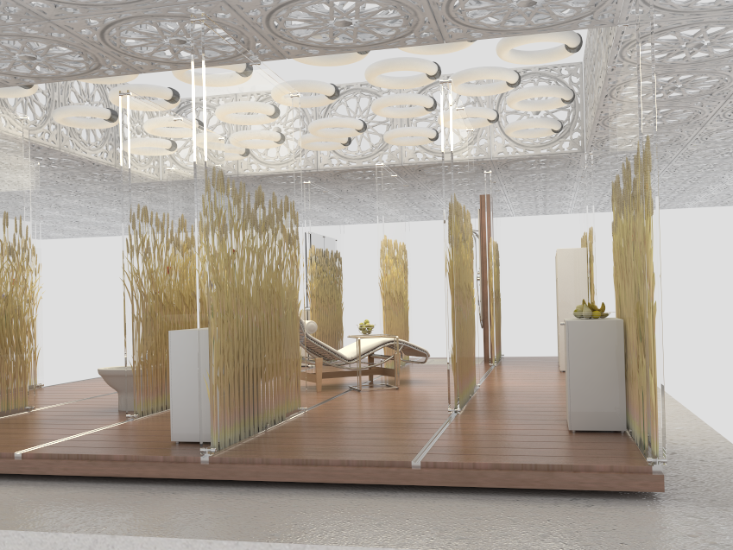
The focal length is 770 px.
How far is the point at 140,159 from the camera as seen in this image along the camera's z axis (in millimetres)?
6240

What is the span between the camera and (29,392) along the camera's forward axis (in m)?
6.69

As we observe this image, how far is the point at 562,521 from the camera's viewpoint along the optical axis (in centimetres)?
351

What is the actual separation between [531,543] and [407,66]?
4876 mm

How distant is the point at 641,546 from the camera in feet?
10.3

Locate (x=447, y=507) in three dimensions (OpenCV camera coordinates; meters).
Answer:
(0.41, 1.17, 3.82)

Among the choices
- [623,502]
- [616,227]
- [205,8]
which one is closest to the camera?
[623,502]

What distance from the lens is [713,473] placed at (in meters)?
4.39

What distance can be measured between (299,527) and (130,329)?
3125 mm

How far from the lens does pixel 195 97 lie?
4581 millimetres

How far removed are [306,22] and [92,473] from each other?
3258 millimetres

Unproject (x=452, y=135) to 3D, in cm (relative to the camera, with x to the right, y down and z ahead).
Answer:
(67, -108, 597)

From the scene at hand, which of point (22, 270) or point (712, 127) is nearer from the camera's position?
point (22, 270)

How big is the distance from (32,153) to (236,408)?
6.01 meters

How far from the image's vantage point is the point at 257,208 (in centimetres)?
530

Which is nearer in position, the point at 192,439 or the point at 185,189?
the point at 192,439

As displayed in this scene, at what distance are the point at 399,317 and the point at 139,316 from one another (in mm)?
4662

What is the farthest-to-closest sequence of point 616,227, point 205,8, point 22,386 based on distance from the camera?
point 22,386 > point 616,227 > point 205,8

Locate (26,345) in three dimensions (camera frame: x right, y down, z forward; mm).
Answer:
(-2961, 617, 6675)

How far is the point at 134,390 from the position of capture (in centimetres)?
602

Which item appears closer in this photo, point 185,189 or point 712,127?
point 185,189

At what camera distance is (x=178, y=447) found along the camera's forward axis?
477 centimetres

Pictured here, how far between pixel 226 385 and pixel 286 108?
2.36m
